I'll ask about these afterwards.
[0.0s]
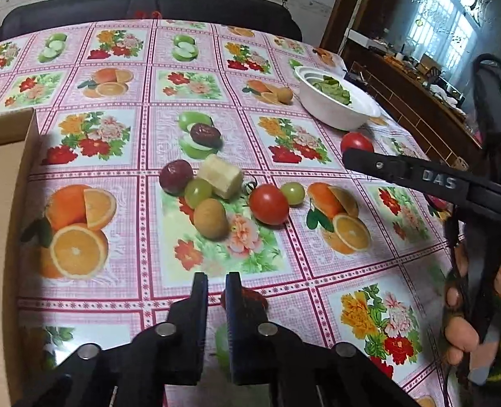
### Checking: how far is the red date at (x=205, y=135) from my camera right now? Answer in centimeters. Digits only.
25.2

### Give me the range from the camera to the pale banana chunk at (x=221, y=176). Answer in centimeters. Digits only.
20.4

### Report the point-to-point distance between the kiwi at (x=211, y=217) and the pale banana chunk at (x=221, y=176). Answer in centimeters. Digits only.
4.0

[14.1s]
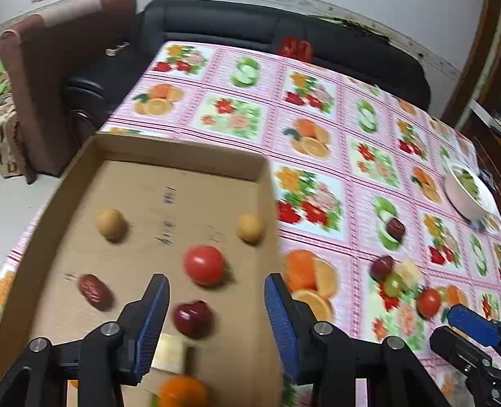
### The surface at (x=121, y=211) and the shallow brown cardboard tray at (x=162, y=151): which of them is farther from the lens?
shallow brown cardboard tray at (x=162, y=151)

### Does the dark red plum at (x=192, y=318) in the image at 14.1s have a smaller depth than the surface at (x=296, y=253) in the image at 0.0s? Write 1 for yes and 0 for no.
1

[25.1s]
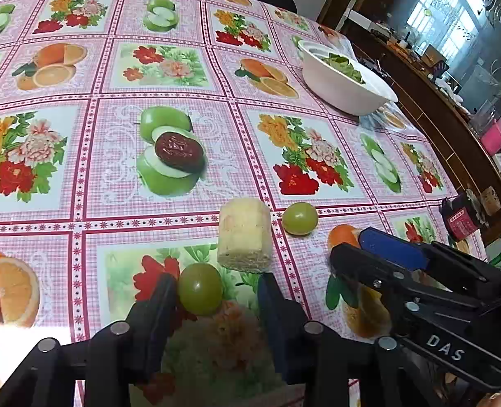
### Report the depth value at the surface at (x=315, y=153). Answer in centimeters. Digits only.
23.2

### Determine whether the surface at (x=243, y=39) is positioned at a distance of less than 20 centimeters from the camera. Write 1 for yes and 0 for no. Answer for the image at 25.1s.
0

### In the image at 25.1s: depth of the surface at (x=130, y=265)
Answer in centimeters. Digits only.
11.9

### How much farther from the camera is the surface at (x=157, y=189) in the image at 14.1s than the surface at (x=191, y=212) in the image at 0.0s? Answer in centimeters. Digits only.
5.6

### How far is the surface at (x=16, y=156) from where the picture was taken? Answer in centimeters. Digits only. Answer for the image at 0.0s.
17.4

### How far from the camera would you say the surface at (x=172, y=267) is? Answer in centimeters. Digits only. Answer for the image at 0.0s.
16.8

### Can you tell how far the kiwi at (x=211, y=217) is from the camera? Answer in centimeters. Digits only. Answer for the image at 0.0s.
18.1

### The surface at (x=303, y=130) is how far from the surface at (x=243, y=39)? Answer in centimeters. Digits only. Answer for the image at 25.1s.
19.1

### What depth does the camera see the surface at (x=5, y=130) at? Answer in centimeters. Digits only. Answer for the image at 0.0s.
16.7

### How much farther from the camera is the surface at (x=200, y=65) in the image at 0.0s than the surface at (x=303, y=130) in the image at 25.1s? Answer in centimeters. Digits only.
14.0

